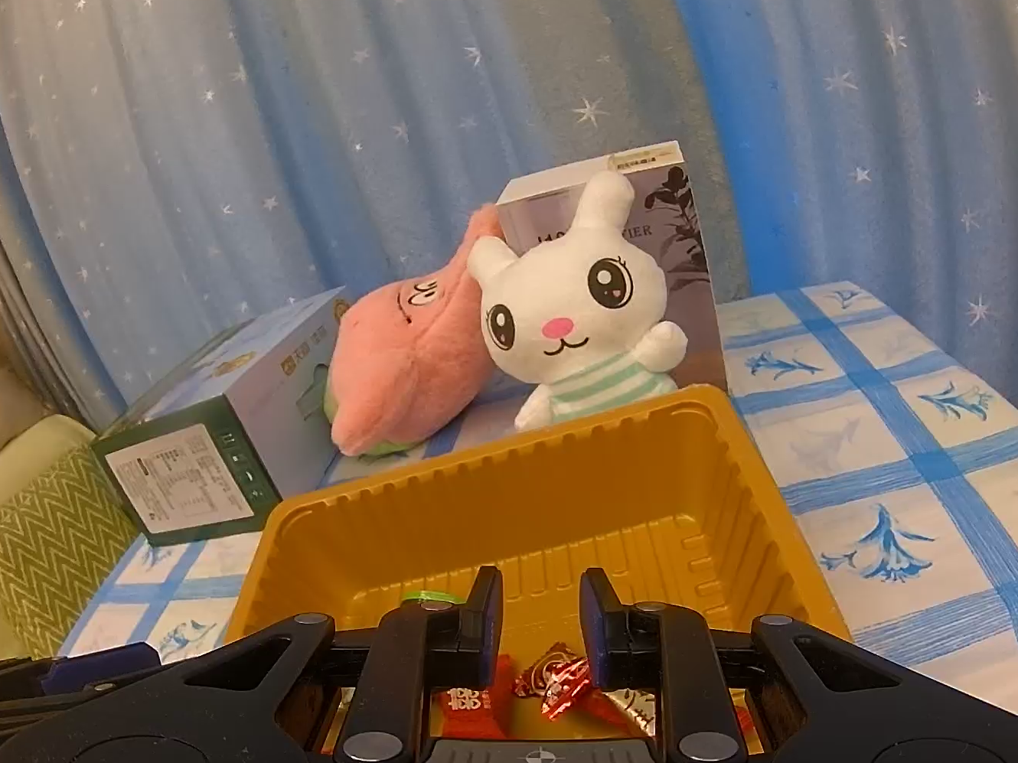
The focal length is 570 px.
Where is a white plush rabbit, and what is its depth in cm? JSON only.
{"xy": [572, 314], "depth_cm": 32.3}
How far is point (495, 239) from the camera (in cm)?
38.6
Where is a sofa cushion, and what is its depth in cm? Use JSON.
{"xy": [63, 535], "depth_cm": 84.9}
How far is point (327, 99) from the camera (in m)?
0.568
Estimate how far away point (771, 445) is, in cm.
35.7
